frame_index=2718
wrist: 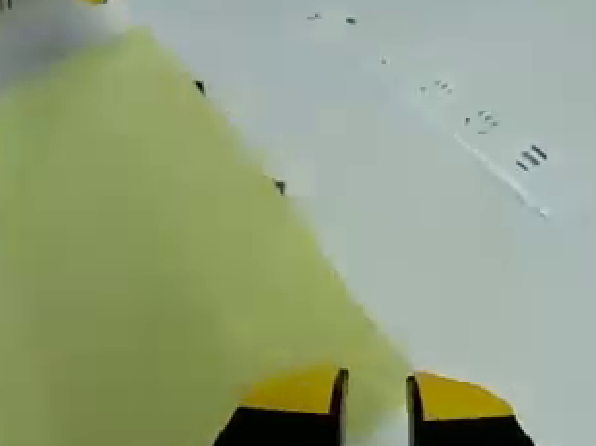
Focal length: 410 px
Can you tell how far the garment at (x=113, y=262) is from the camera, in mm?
The garment at (x=113, y=262) appears at a camera distance of 205 mm.

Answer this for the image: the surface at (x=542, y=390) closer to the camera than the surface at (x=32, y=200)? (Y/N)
Y

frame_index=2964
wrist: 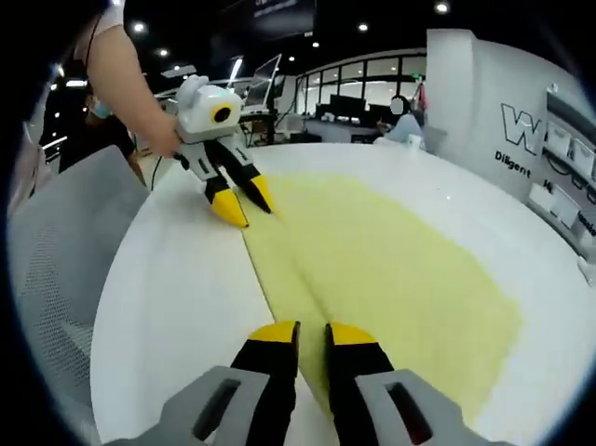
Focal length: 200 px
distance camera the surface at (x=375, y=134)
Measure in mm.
The depth of the surface at (x=375, y=134) is 2065 mm.

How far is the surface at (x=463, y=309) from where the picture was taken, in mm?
The z-distance from the camera to the surface at (x=463, y=309) is 120 mm.

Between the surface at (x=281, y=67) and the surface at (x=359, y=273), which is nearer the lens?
Looking at the surface at (x=359, y=273) and the surface at (x=281, y=67), the camera sits closer to the surface at (x=359, y=273).

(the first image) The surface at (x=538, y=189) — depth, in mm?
Measured from the camera, the surface at (x=538, y=189) is 213 mm away.

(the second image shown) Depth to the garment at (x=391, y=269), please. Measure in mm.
The distance between the camera and the garment at (x=391, y=269) comes out to 164 mm.

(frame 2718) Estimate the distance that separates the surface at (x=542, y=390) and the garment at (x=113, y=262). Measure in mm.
The 3D distance between the surface at (x=542, y=390) and the garment at (x=113, y=262) comes to 219 mm.

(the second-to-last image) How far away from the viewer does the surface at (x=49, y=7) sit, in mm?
Measured from the camera, the surface at (x=49, y=7) is 456 mm away.

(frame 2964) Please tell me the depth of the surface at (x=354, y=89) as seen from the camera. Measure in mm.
The surface at (x=354, y=89) appears at a camera distance of 3790 mm.

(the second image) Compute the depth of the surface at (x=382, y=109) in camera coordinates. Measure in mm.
From where the picture was taken, the surface at (x=382, y=109) is about 2811 mm away.

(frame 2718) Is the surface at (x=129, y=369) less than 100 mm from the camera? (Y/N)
N

